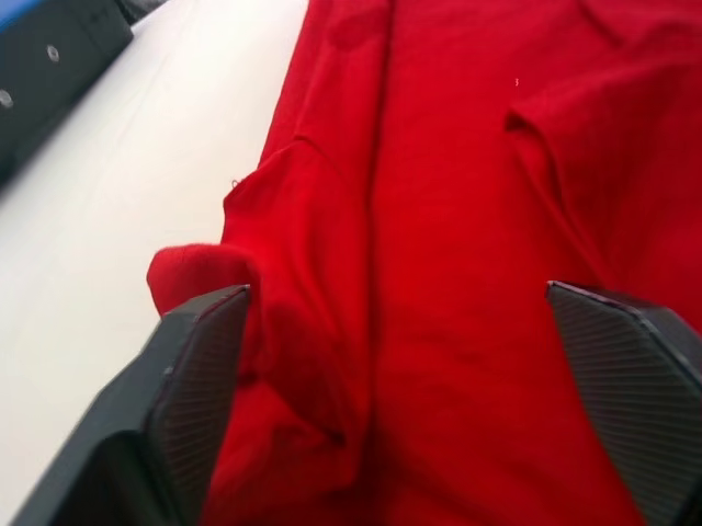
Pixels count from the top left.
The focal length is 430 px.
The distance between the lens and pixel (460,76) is 0.18 m.
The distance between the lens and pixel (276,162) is 0.16 m.
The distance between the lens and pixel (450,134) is 0.16 m.
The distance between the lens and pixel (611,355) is 0.08 m.
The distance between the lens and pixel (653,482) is 0.07 m.
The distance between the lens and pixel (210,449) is 0.07 m.
